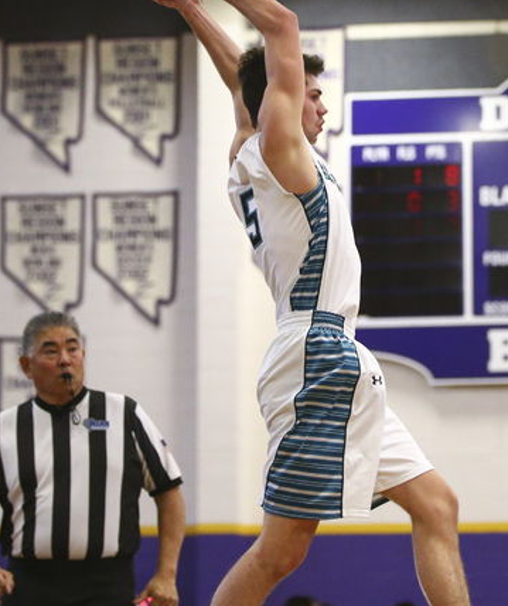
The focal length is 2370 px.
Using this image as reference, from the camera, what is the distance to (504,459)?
810 inches

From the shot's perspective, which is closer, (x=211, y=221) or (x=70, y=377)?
(x=70, y=377)

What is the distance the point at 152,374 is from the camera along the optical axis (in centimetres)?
2145

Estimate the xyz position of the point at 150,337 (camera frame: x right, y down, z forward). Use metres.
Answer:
(-0.94, 0.32, 21.57)

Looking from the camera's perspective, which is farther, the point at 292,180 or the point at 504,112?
the point at 504,112

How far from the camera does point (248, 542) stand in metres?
20.3

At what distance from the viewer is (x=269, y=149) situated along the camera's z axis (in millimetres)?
6293

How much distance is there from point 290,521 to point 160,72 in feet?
52.8

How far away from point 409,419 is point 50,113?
14.9 feet

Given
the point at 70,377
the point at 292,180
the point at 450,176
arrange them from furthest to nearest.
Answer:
the point at 450,176 > the point at 70,377 > the point at 292,180

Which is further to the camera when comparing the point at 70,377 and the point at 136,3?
the point at 136,3

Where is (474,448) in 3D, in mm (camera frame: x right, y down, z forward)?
(1922, 1263, 20587)

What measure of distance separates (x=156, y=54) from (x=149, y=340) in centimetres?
268

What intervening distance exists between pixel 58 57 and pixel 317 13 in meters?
2.53

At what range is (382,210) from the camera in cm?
2012

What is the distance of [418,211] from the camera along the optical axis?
20.1 metres

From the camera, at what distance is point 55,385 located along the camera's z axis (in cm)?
823

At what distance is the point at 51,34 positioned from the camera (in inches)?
878

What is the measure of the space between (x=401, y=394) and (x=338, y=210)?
14175mm

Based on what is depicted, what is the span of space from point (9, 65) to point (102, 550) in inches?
588

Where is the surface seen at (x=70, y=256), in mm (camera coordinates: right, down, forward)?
(-1694, -423, 21856)

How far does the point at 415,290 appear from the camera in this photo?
66.2 feet

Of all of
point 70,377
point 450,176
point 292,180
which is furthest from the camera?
point 450,176
